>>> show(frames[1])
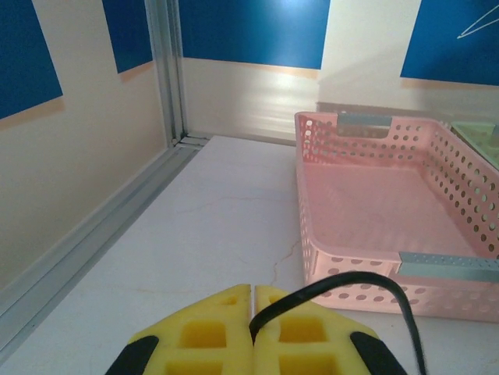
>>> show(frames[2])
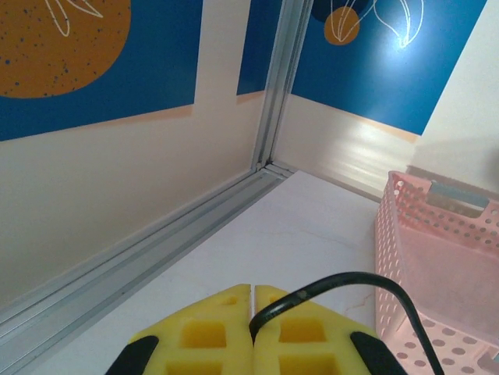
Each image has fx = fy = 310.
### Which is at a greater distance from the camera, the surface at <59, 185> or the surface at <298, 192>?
the surface at <298, 192>

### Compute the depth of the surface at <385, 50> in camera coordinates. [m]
0.499 m

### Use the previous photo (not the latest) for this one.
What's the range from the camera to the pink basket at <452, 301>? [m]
0.250 m

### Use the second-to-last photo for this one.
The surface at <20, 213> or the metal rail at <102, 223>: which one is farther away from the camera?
the metal rail at <102, 223>

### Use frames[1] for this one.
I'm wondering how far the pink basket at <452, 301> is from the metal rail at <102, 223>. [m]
0.388 m

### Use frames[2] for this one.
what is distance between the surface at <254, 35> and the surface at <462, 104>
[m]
0.341 m

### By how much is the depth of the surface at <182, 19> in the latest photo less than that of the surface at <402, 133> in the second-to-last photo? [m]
0.113 m

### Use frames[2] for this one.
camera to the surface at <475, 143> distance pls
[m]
0.478 m

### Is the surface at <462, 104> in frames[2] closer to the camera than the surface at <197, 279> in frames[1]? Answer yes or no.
no

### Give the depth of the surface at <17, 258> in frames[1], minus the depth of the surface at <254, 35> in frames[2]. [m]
-0.136 m

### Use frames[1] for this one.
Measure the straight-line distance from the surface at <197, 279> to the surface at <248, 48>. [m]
0.395 m

